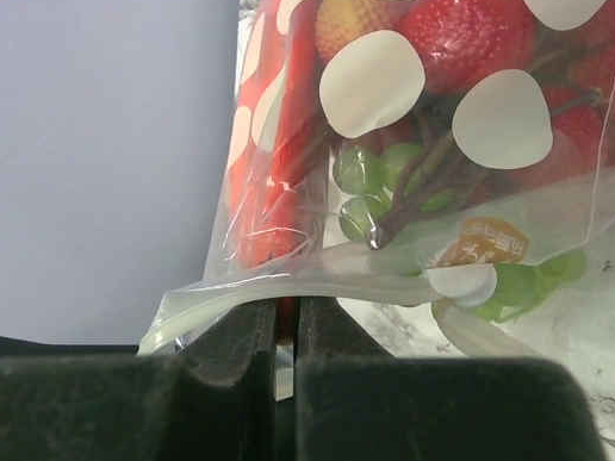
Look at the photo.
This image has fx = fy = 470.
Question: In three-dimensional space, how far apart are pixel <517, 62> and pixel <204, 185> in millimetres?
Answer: 553

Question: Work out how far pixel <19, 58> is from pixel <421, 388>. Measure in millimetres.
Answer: 600

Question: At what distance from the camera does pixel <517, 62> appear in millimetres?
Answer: 146

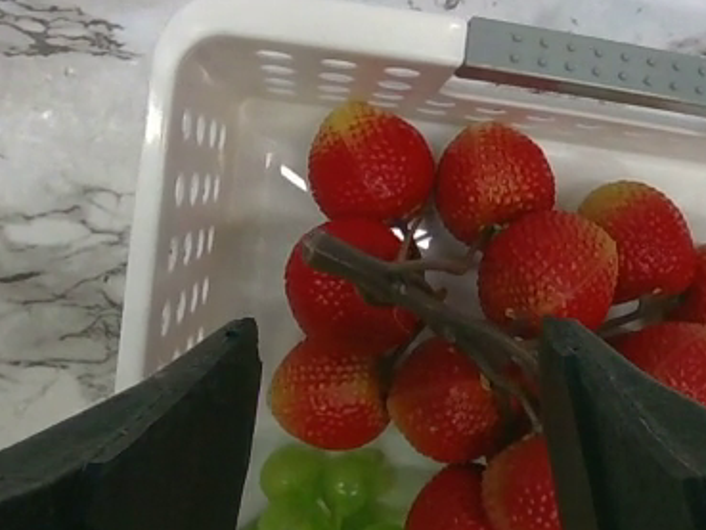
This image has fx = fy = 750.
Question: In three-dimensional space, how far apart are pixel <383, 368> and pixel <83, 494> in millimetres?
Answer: 147

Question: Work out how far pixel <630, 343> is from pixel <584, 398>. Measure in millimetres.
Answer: 94

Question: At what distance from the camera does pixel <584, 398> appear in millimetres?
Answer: 106

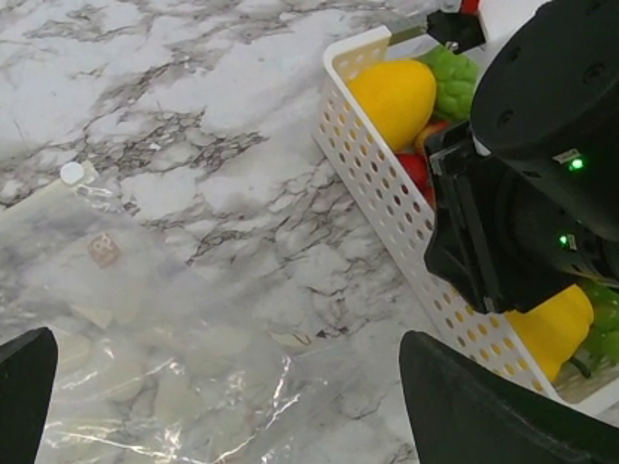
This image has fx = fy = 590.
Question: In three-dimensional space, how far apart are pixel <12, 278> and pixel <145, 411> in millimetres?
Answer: 131

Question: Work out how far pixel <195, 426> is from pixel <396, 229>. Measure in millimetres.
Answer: 197

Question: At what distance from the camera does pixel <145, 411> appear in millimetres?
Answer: 366

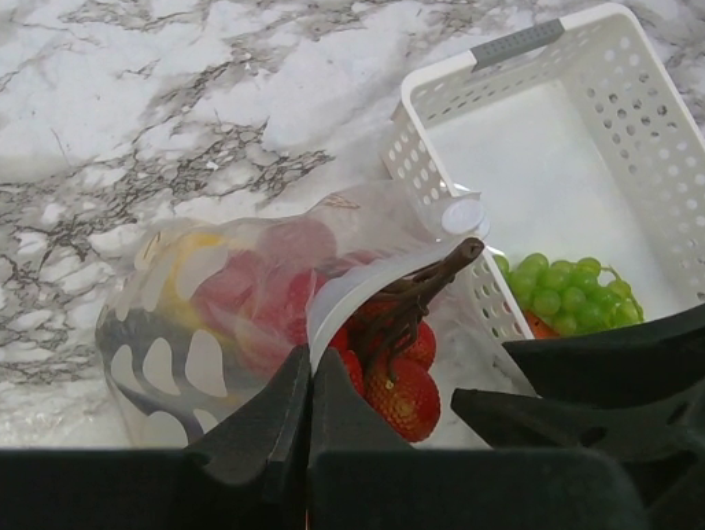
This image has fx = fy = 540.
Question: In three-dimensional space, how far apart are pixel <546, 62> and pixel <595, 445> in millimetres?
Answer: 361

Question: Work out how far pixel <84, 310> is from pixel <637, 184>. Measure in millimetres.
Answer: 442

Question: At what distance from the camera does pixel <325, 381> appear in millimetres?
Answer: 112

